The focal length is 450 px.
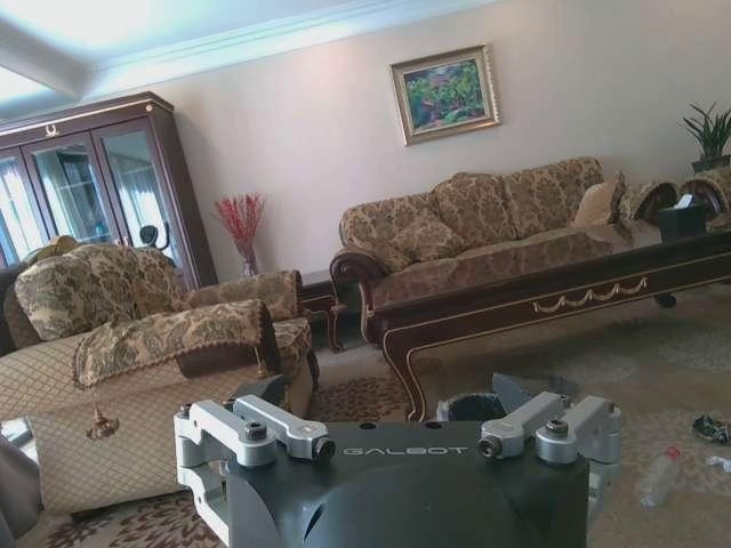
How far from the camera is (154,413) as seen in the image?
152.5 centimetres

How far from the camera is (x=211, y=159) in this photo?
3.604 metres

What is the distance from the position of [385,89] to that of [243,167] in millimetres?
1295

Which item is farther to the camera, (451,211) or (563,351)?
(451,211)

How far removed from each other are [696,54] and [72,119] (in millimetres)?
4791

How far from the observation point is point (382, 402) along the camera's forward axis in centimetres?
207.5

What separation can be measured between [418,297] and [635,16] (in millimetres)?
3434

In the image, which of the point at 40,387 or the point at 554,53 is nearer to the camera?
the point at 40,387

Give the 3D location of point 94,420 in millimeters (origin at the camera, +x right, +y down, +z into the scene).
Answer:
(-850, 437, 1385)

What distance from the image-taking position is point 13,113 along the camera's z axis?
11.485 ft

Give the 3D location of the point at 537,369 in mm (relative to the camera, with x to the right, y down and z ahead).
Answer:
(779, 407, 2051)

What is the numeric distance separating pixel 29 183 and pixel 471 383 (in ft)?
10.888

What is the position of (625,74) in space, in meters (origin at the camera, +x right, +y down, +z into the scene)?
(2.081, -1.663, 3.587)

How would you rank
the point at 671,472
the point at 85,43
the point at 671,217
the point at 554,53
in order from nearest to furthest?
the point at 671,472 < the point at 671,217 < the point at 85,43 < the point at 554,53

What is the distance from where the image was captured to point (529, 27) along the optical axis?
3530 mm

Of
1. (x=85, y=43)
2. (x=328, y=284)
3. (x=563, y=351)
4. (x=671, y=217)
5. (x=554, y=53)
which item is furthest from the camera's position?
(x=554, y=53)

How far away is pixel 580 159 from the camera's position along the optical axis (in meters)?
3.392

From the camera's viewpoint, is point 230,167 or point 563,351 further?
point 230,167

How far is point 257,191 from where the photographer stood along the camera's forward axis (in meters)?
3.646

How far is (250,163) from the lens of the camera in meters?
3.617

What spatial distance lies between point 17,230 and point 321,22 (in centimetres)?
278.8

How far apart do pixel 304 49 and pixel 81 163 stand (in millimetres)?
1877

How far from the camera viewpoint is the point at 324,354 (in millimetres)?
3027
